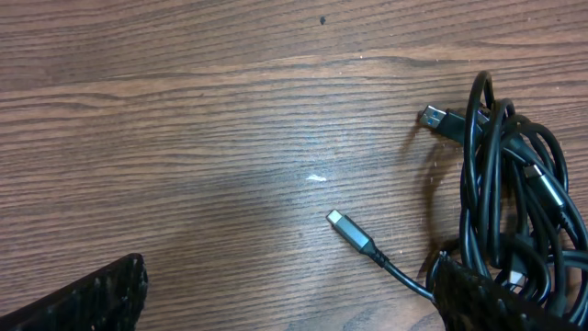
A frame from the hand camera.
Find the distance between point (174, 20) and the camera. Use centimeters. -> 19.9 centimeters
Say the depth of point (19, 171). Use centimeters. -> 17.4 centimeters
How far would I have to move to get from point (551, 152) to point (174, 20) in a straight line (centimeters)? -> 25.6 centimeters
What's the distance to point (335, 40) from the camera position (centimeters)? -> 20.6 centimeters
